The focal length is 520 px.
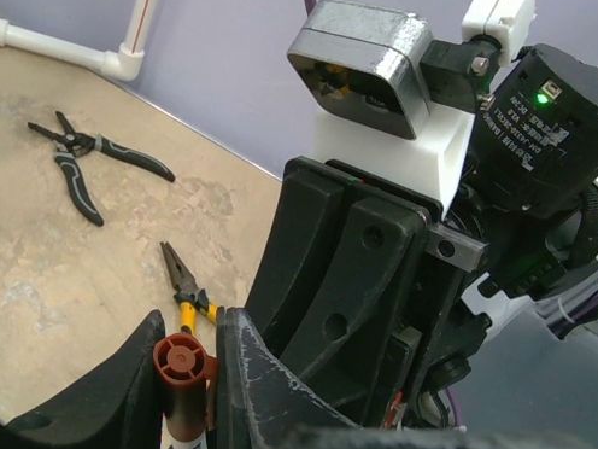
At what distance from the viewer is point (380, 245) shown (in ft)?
0.583

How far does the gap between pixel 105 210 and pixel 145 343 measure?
1.494 feet

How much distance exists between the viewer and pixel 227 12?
0.651 m

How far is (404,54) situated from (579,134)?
0.103m

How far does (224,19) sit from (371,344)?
0.568 m

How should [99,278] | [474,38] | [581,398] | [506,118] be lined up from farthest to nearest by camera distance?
1. [581,398]
2. [99,278]
3. [506,118]
4. [474,38]

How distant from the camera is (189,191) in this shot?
61.3 centimetres

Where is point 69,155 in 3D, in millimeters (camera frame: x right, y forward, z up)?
(-253, 543, 77)

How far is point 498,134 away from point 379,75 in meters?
0.097

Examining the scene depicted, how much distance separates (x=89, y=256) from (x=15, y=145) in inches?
6.48

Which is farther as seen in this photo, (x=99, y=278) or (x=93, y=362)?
(x=99, y=278)

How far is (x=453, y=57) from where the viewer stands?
160 millimetres

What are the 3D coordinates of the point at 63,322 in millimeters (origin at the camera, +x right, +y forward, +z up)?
(-204, 424, -85)

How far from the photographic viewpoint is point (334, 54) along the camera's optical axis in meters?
0.164

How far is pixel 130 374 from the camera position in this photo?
0.091 m

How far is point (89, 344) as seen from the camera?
42.3 cm

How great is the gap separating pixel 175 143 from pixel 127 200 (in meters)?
0.137

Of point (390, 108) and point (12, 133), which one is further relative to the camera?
point (12, 133)

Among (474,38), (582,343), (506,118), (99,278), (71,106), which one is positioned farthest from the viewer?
(582,343)

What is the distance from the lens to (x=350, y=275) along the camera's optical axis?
0.588ft

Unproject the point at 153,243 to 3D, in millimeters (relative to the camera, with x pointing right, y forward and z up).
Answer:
(-154, 533, -20)

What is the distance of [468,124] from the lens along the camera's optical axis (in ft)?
0.612

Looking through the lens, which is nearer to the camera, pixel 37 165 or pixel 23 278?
pixel 23 278
